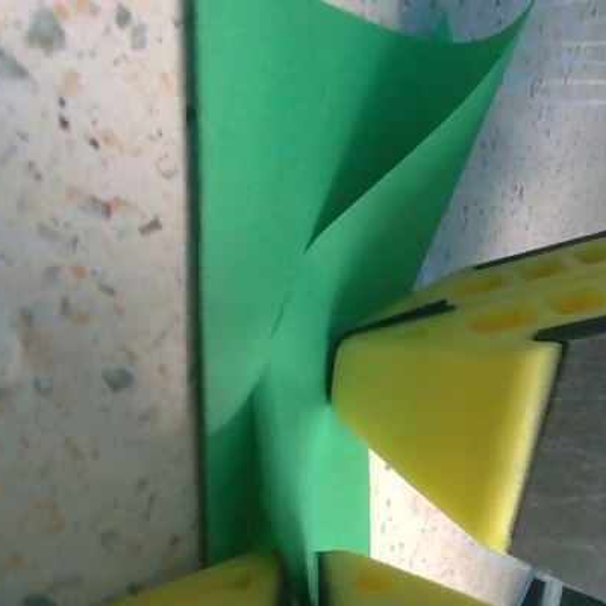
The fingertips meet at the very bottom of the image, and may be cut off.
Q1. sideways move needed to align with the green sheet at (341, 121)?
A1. right 5 mm

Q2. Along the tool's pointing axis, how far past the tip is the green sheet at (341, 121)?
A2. 32 mm

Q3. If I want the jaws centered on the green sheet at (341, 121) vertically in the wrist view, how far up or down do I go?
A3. up 65 mm

